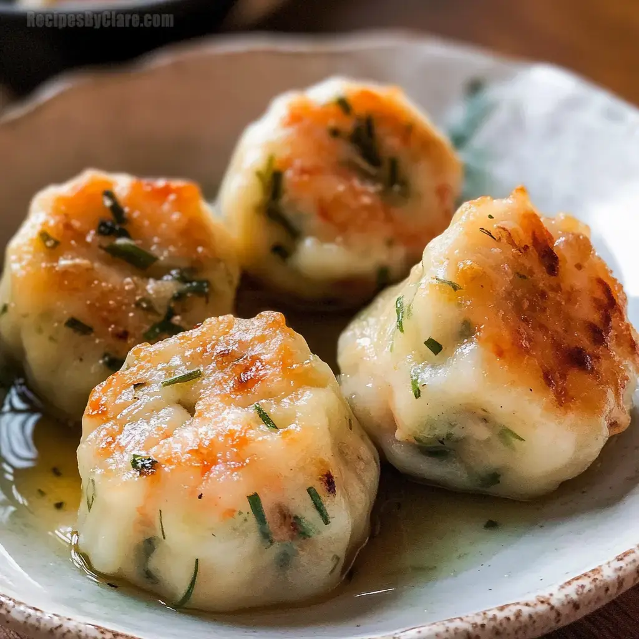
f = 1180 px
The dumpling at pixel (225, 470) or pixel (601, 227): which one is farther away from the camera?
Answer: pixel (601, 227)
what is distance of the chopped chive at pixel (260, 517) to the camera
[cm] Number only.
Answer: 17.5
At what distance from the camera does pixel (574, 332) appear? [cm] Number only.
Answer: 19.0
